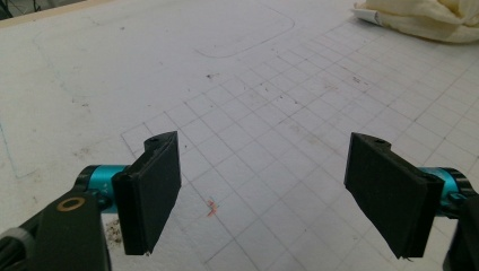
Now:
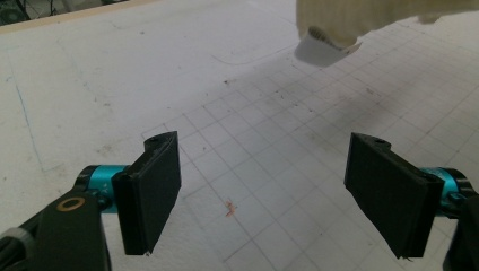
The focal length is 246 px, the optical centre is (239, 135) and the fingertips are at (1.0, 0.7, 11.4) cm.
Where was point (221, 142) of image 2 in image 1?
[204, 139]
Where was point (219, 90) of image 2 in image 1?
[202, 85]
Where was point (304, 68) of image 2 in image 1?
[289, 58]
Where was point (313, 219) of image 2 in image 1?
[297, 215]
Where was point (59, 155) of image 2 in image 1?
[34, 160]
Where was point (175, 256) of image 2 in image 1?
[155, 260]
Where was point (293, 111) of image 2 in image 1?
[278, 103]
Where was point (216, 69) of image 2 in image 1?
[198, 63]
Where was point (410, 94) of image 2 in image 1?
[398, 81]
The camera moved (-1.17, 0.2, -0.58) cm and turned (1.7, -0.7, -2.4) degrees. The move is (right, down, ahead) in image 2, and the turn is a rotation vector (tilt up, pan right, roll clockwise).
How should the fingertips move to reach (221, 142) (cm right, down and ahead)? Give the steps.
In image 1: (204, 139)
Lens distortion: small, but the shift is too small to rely on once the turn is undone
Estimated depth ≈ 19.9 cm
Right of the camera = (x − centre x) × depth ÷ focal length = (221 − 239) × 19.9 ÷ 246 = -1.5 cm
Down from the camera = (y − centre y) × depth ÷ focal length = (142 − 135) × 19.9 ÷ 246 = 0.6 cm
Offset = (right, down, depth) − fingertips = (-1.5, 0.6, 19.9) − (1.0, 0.7, 11.4) = (-2.5, -0.1, 8.5) cm
Would the fingertips close on that exact spot? no
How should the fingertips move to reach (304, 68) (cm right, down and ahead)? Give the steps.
In image 1: (289, 58)
Lens distortion: small
Without the rotation = (289, 58) rotated by (-1.7, 0.7, 2.4) degrees = (295, 68)
Shift in x = 295 − 304 = -9 px, too small to triangulate
Estimated depth ≈ 27.7 cm
Right of the camera = (x − centre x) × depth ÷ focal length = (304 − 239) × 27.7 ÷ 246 = 7.3 cm
Down from the camera = (y − centre y) × depth ÷ focal length = (68 − 135) × 27.7 ÷ 246 = -7.5 cm
Offset = (right, down, depth) − fingertips = (7.3, -7.5, 27.7) − (1.0, 0.7, 11.4) = (6.3, -8.2, 16.3) cm
Would the fingertips close on that exact spot? no
